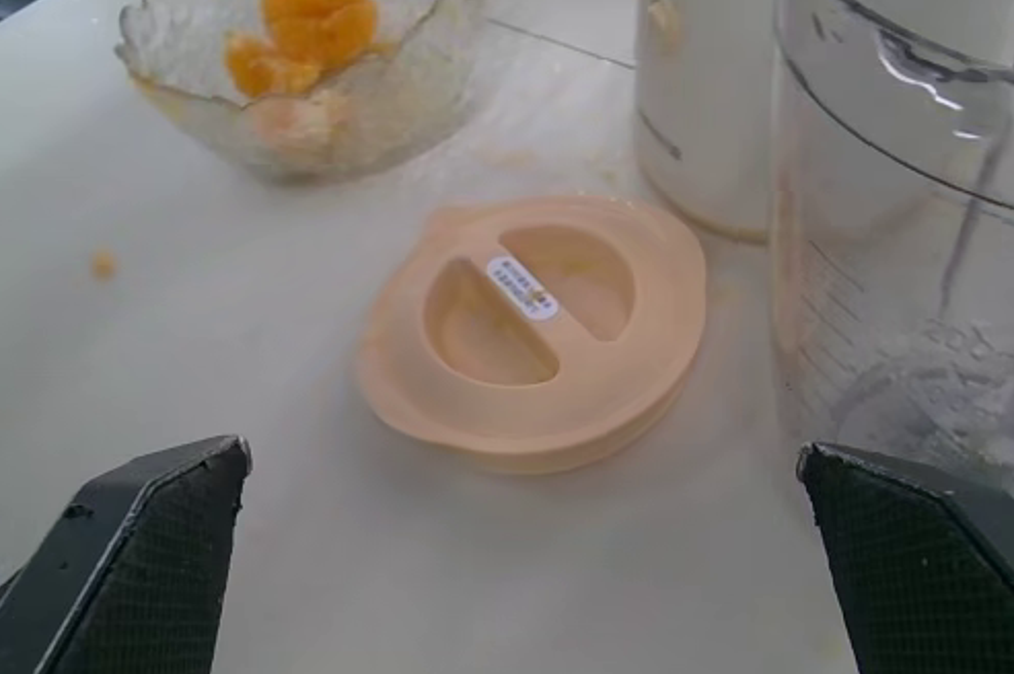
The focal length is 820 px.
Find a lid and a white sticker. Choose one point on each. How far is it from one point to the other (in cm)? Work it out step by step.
Lid: at (531, 338), depth ≈ 29.0 cm
White sticker: at (504, 272), depth ≈ 30.3 cm
Offset across the image ≈ 2.7 cm
Depth offset = 30.3 − 29.0 = 1.3 cm
Total distance = √(offset across the image² + depth offset²) = √(2.7² + 1.3²) = 3.0 cm
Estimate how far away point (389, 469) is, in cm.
29.6
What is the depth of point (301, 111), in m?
0.352
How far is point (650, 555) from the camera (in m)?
0.255
